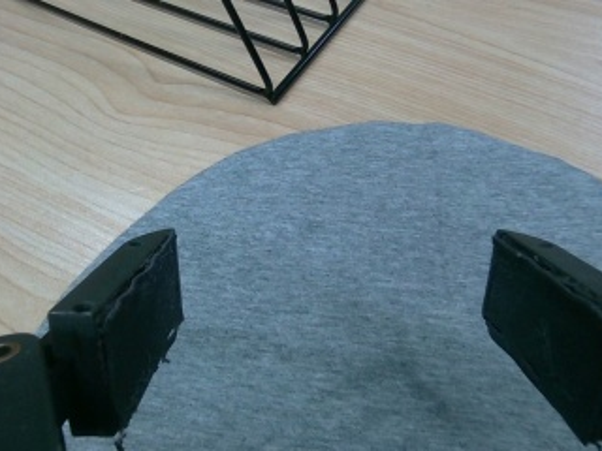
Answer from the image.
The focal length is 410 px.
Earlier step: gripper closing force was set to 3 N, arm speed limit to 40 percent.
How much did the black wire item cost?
Can't tell from a photo.

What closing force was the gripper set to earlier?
The gripper closing force was set to 3 N.

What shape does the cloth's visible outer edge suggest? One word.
Round

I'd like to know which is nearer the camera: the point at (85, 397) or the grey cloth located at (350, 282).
The point at (85, 397)

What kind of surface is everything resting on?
It's a light tabletop with a wood-grain look.

